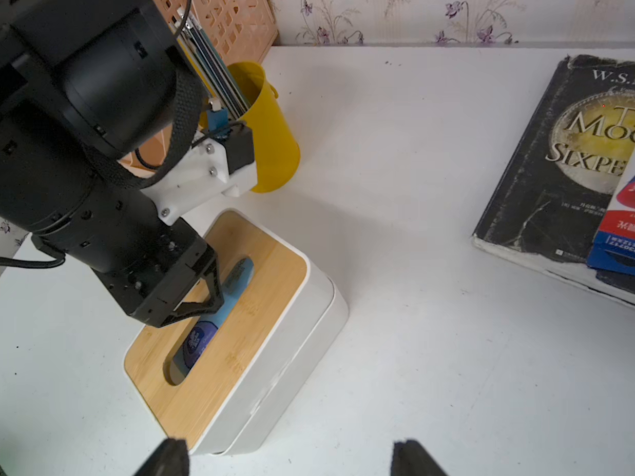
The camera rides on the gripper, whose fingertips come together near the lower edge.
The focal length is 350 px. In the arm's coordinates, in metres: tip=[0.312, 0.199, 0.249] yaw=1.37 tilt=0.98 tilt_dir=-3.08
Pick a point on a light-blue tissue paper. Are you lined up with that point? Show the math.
Light-blue tissue paper: at (198, 341)
Where the gripper would land, going straight down: (386, 452)
Gap right in the picture ≈ -0.132 m
Gap up in the picture ≈ 0.077 m
Picture right, in the arm's axes = (cos(yaw), sin(yaw)) = (cos(1.37), sin(1.37)) = (0.199, 0.980)
Picture up, in the arm's axes = (-sin(yaw), cos(yaw)) = (-0.980, 0.199)
Move = gap right * picture right + gap up * picture up = -0.132 * (0.199, 0.980) + 0.077 * (-0.980, 0.199) = (-0.102, -0.114) m
Goal = tip + move = (0.312, 0.199) + (-0.102, -0.114) = (0.210, 0.085) m
Distance to move = sqrt((-0.102)^2 + (-0.114)^2) = 0.153 m
Lined up (within 0.02 m)? 0.153 >= 0.02, so no
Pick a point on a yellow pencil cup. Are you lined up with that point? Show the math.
Yellow pencil cup: at (269, 126)
Where the gripper would land, going straight down: (386, 452)
Gap right in the picture ≈ -0.083 m
Gap up in the picture ≈ 0.313 m
Picture right, in the arm's axes = (cos(yaw), sin(yaw)) = (cos(1.37), sin(1.37)) = (0.199, 0.980)
Picture up, in the arm's axes = (-sin(yaw), cos(yaw)) = (-0.980, 0.199)
Move = gap right * picture right + gap up * picture up = -0.083 * (0.199, 0.980) + 0.313 * (-0.980, 0.199) = (-0.323, -0.019) m
Goal = tip + move = (0.312, 0.199) + (-0.323, -0.019) = (-0.011, 0.180) m
Distance to move = sqrt((-0.323)^2 + (-0.019)^2) = 0.324 m
Lined up (within 0.02 m)? 0.324 >= 0.02, so no
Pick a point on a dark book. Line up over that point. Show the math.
Dark book: at (576, 179)
Where the gripper would land, going straight down: (386, 452)
Gap right in the picture ≈ 0.196 m
Gap up in the picture ≈ 0.207 m
Picture right, in the arm's axes = (cos(yaw), sin(yaw)) = (cos(1.37), sin(1.37)) = (0.199, 0.980)
Picture up, in the arm's axes = (-sin(yaw), cos(yaw)) = (-0.980, 0.199)
Move = gap right * picture right + gap up * picture up = 0.196 * (0.199, 0.980) + 0.207 * (-0.980, 0.199) = (-0.164, 0.233) m
Goal = tip + move = (0.312, 0.199) + (-0.164, 0.233) = (0.148, 0.432) m
Distance to move = sqrt((-0.164)^2 + 0.233^2) = 0.285 m
Already lined up (within 0.02 m)? 0.285 >= 0.02, so no
